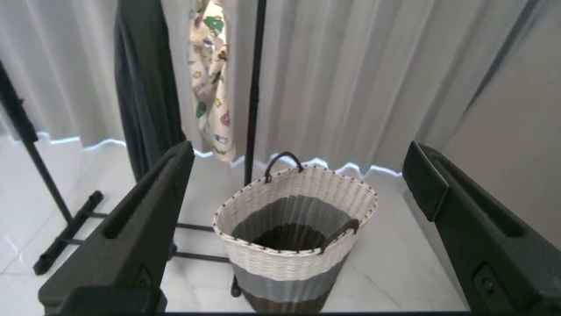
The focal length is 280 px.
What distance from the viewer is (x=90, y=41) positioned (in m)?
1.28

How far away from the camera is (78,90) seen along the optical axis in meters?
1.42

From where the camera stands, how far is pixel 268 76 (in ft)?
4.56

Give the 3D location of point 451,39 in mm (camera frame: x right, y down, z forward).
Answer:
(793, -543, 1281)

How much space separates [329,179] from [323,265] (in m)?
0.34

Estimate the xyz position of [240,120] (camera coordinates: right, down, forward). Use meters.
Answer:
(-0.208, -0.203, 1.548)

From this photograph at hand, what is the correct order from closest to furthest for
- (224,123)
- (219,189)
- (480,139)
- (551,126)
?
1. (224,123)
2. (551,126)
3. (480,139)
4. (219,189)

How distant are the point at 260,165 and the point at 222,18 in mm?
1173

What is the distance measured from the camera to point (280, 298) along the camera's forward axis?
0.86 m

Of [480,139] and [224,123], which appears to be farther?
[480,139]

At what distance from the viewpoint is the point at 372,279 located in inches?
46.71

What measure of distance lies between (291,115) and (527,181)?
102.7 centimetres

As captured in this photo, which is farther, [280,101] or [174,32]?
[280,101]

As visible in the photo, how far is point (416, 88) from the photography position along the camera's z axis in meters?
1.44

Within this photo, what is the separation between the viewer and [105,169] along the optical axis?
4.702ft

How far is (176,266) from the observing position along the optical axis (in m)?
1.09

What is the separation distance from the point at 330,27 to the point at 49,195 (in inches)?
57.54

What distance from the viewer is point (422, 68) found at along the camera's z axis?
1.37 meters

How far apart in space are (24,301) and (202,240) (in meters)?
0.59

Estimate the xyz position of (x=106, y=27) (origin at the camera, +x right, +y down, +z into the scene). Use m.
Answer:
(-0.764, -0.577, 1.240)

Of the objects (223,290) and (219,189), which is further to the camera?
(219,189)

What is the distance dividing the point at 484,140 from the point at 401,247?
602 mm

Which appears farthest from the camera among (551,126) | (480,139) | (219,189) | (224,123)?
(219,189)
